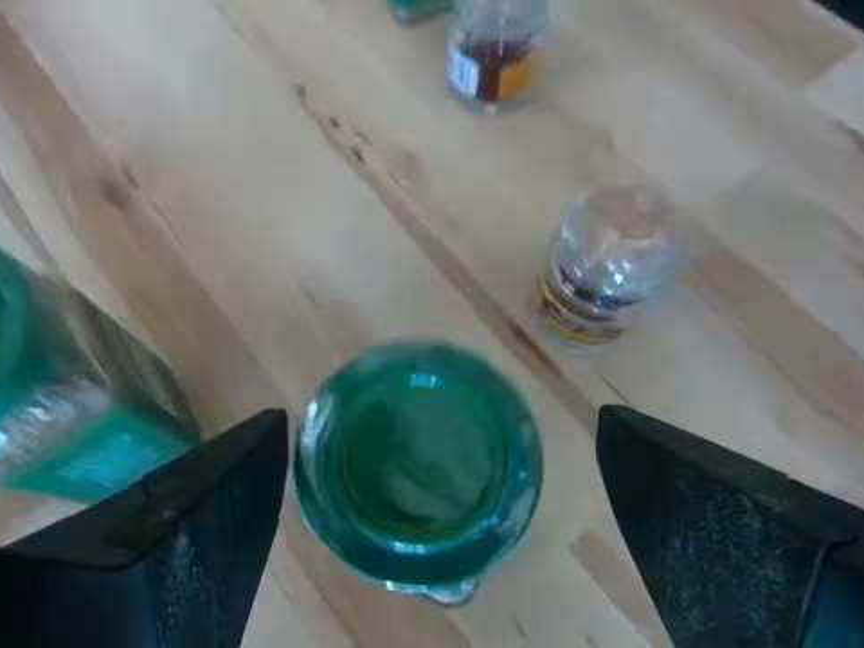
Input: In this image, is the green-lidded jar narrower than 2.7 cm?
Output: no
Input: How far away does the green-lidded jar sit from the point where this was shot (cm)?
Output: 10.2 cm
